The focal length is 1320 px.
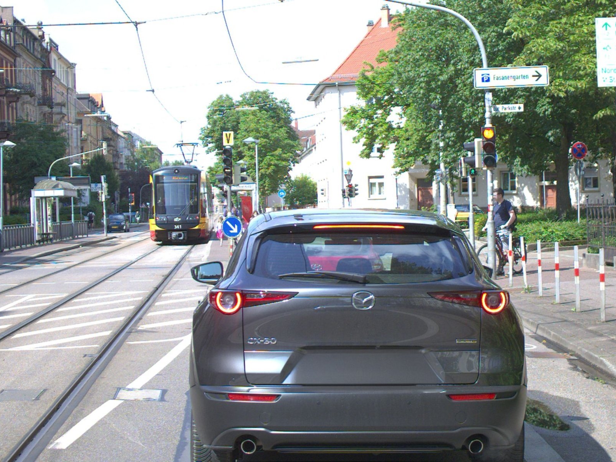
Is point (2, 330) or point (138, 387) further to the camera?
point (2, 330)

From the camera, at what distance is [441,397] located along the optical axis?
21.3 feet

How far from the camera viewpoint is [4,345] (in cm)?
1540

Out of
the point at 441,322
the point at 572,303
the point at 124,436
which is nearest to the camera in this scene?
the point at 441,322

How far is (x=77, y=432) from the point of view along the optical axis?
29.4ft

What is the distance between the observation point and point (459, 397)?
6504 millimetres

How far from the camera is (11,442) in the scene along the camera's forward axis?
8.67 m

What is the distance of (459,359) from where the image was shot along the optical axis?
6493 millimetres

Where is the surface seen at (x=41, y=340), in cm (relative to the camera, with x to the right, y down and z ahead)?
(-316, 129, 1567)

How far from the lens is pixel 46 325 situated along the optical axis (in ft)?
57.7

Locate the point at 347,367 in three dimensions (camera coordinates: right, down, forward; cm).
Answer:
(20, 68, 662)

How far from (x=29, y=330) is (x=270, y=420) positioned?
11.2 m

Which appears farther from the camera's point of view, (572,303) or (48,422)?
(572,303)

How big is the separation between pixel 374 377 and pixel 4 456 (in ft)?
9.24

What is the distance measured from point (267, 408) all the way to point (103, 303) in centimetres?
1525

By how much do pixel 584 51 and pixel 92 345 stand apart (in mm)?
23602

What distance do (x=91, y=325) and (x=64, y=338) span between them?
5.36 feet

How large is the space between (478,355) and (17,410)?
491 cm

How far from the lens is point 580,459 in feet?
27.4

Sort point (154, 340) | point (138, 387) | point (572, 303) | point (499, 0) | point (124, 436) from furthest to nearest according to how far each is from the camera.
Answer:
point (499, 0), point (572, 303), point (154, 340), point (138, 387), point (124, 436)

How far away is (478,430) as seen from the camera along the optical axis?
6.44 m

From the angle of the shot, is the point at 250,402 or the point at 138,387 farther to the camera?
the point at 138,387

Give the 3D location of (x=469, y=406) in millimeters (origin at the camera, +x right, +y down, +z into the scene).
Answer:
(790, 857, 6463)
